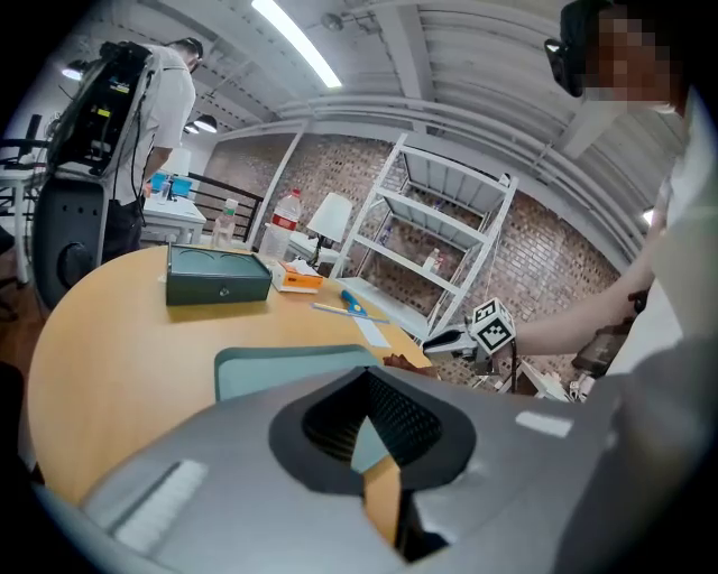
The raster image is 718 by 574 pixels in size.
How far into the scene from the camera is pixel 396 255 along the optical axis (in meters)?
1.309

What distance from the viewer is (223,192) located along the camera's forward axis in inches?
92.81

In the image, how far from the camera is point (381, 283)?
6.553ft

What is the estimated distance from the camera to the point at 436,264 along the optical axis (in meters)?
1.431

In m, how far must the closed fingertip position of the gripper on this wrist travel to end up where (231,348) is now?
0.267

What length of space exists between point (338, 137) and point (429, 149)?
1400mm

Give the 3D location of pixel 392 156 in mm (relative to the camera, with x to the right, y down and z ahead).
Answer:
(269, -1092, 1228)

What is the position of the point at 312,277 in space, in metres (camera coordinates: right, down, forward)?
(-0.171, -0.025, 0.590)

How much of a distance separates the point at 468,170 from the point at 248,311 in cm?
159.3

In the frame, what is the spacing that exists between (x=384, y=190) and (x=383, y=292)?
104.6 centimetres

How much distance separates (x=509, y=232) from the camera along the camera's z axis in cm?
143.6

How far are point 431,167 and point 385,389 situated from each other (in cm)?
171.4

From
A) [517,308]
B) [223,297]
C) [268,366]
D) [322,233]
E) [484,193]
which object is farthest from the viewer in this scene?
[517,308]

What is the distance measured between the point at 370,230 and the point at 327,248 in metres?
0.567

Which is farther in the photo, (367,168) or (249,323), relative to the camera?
(367,168)

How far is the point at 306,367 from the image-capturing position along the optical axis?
0.304 meters

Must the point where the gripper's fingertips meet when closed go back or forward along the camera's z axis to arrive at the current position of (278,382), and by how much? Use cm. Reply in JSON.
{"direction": "forward", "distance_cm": 13.2}

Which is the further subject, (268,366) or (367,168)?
(367,168)

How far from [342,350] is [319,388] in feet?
1.127

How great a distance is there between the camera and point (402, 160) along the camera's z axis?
5.840 ft

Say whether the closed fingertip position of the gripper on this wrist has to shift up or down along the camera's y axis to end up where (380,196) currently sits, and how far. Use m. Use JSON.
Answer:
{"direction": "up", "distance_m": 0.905}

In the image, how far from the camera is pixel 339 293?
768mm

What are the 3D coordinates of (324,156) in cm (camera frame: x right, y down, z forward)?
(-54.7, -197.4, 221.5)

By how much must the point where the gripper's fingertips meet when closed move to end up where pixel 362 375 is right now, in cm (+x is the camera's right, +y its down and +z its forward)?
(-0.6, 0.3, -1.3)

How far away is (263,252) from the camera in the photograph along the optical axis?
0.629 m

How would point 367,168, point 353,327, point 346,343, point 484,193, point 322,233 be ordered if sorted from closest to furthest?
1. point 346,343
2. point 353,327
3. point 322,233
4. point 484,193
5. point 367,168

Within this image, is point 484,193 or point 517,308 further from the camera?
point 517,308
